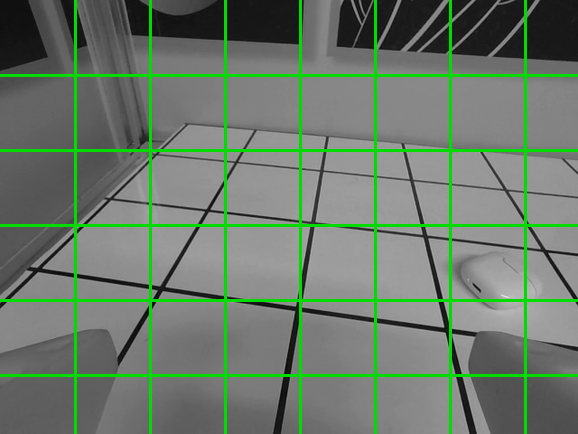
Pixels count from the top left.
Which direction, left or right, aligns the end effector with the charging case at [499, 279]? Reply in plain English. With respect to the fingers, the charging case at [499, 279] is located on the right.
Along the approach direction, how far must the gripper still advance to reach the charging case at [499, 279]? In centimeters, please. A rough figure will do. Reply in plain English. The fingertips would draw level with the charging case at [499, 279] after a forward move of 14 cm.
